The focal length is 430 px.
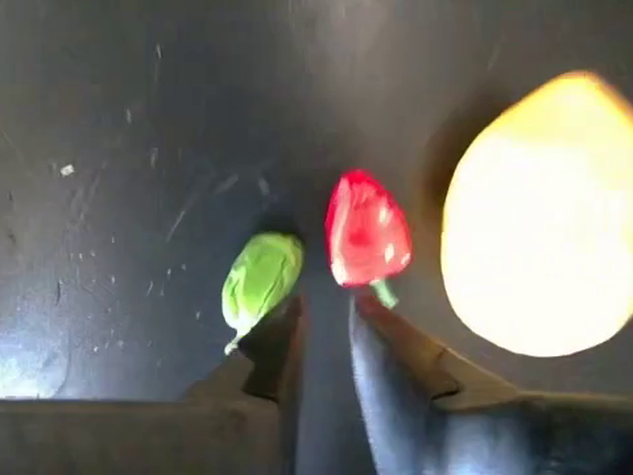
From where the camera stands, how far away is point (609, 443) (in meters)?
0.036

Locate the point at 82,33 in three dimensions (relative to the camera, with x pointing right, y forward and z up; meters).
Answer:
(-0.083, 0.147, 0.072)

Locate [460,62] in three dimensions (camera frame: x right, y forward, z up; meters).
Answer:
(0.049, 0.149, 0.060)

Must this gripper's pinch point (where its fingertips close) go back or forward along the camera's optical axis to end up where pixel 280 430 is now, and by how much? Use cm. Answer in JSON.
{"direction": "back", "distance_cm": 5.8}

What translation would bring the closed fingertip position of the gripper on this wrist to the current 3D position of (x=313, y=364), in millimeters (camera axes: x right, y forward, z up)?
(-5, 66, -32)

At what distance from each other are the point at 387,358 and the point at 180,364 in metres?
0.127

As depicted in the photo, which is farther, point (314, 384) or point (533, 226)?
point (314, 384)

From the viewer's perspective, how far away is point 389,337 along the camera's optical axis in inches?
3.11

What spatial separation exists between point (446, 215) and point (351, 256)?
0.033m

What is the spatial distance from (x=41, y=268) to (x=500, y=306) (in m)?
0.169

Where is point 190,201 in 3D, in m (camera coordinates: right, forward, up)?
(-0.048, 0.160, 0.014)

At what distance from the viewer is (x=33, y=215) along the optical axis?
162 mm

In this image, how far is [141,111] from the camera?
0.153m

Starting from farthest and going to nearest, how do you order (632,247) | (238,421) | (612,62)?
(612,62), (632,247), (238,421)

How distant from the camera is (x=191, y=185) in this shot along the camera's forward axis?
0.159m

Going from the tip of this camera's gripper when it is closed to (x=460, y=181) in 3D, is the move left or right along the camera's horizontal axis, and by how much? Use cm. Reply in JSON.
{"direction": "right", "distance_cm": 4.0}

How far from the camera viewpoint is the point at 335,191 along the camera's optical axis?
14.7 centimetres

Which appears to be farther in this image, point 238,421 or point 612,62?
point 612,62

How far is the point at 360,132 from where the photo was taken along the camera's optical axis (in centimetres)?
15.5

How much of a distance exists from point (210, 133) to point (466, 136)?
0.301 feet

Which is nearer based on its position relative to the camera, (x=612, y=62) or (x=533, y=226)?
(x=533, y=226)

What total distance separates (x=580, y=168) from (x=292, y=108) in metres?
0.091

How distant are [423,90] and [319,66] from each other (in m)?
0.037

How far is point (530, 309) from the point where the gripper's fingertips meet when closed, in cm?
5.4

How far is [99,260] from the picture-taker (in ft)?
0.545

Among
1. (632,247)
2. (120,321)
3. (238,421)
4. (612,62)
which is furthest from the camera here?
(120,321)

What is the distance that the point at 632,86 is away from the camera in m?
0.151
